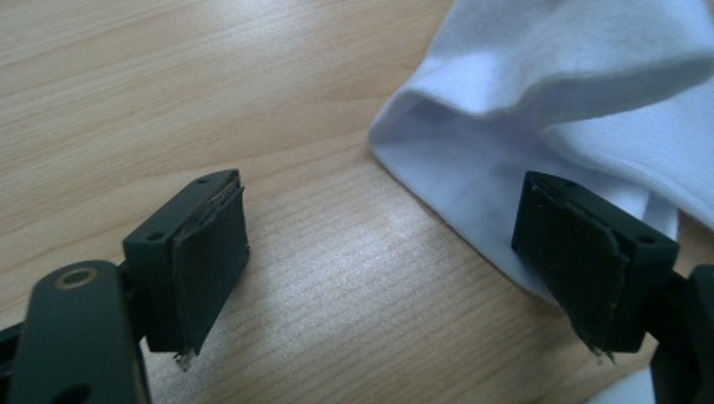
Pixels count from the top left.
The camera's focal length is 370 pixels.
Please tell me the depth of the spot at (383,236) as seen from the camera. Approx. 10.5 centimetres.
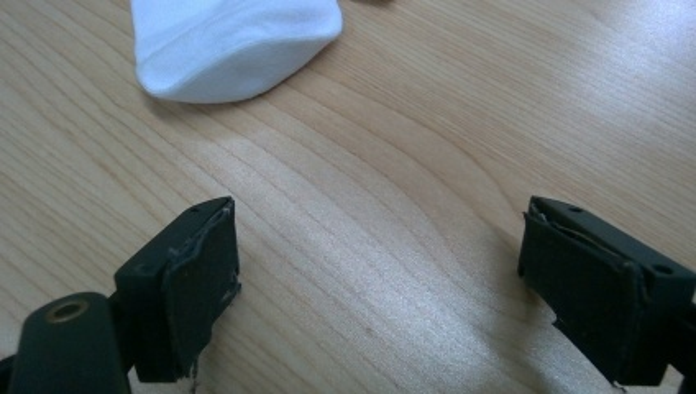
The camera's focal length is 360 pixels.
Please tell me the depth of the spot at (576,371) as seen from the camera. Approx. 9.0 centimetres.
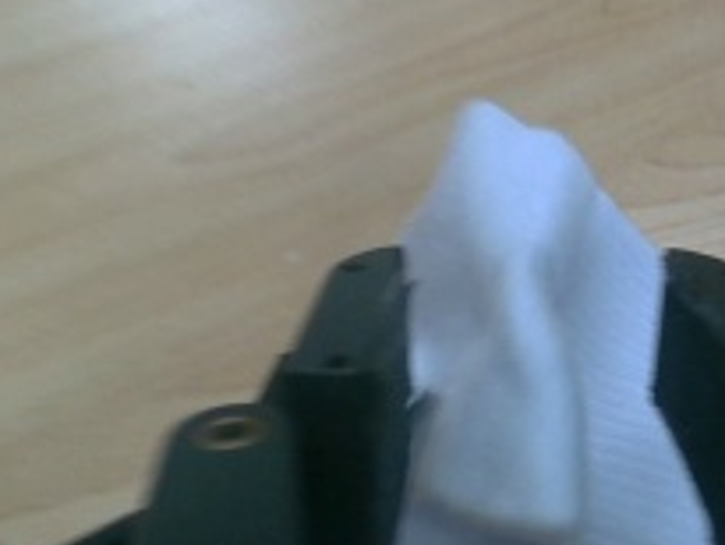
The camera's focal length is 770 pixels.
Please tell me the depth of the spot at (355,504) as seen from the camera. Approx. 8.0 centimetres.
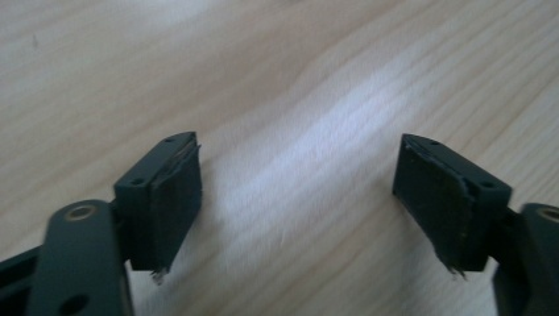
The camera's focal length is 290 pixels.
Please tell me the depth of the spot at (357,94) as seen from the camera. Approx. 12.4 centimetres.
